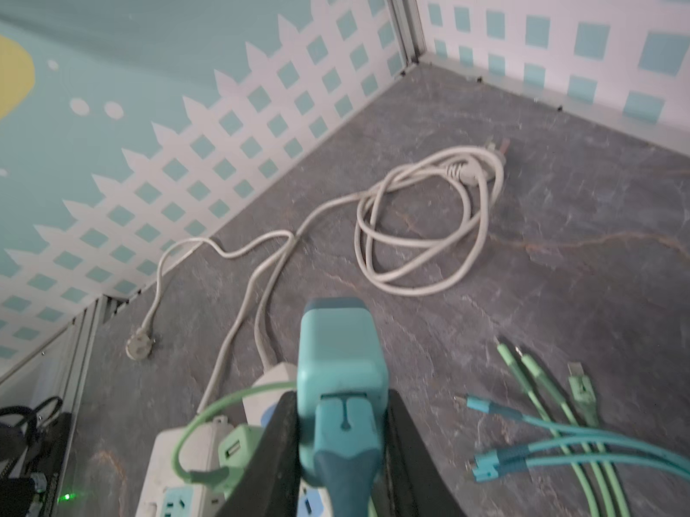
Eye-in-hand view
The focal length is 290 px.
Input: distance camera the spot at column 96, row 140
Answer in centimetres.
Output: About 41.4 centimetres
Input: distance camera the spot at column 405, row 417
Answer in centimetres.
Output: About 8.3 centimetres
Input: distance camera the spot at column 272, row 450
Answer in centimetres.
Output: About 7.3 centimetres
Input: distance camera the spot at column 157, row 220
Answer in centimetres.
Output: About 52.1 centimetres
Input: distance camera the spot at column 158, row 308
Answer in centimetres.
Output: About 45.5 centimetres
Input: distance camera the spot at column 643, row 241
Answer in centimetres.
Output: About 21.2 centimetres
